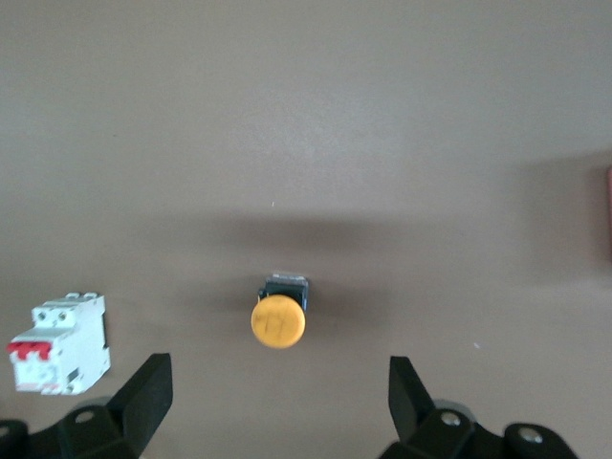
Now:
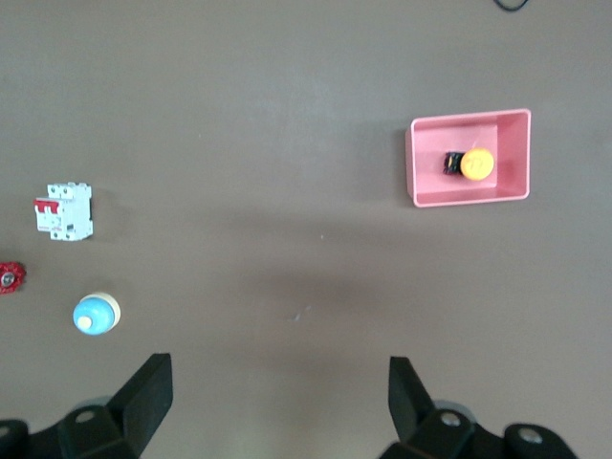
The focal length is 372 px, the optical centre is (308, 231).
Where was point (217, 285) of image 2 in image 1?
[312, 432]
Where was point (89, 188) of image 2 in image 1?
[101, 300]
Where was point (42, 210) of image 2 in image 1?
[24, 358]
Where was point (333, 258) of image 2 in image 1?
[496, 376]
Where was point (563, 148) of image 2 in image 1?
out of view
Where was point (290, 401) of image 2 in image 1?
out of view
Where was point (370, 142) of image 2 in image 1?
[548, 189]
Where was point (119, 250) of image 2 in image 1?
hidden
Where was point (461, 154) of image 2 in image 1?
out of view
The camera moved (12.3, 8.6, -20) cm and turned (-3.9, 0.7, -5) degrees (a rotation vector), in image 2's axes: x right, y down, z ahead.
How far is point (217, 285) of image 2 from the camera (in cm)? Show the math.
Same point in image 1: (312, 432)
Lens distortion: small
Corrected for the turn = (312, 432) rotated by (3.9, -0.7, 5) degrees = (292, 400)
Shift in y = 400 - 285 = 115 px
Pixels from centre = 400 - 231 = 169 px
Depth = (focal length * move down - pixels from centre * move ahead) / shift = (372 * 8.6 - 169 * (-20)) / 115 = (3199.2 - (-3380)) / 115 = 6579.2 / 115 = 57.2 cm
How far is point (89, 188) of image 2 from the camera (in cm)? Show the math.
Same point in image 1: (101, 300)
Lens distortion: small
Corrected for the turn = (101, 300) rotated by (3.9, -0.7, 5) degrees = (93, 256)
Shift in y = 256 - 188 = 68 px
Pixels from centre = 256 - 231 = 25 px
Depth = (focal length * move down - pixels from centre * move ahead) / shift = (372 * 8.6 - 25 * (-20)) / 68 = (3199.2 - (-500)) / 68 = 3699.2 / 68 = 54.4 cm
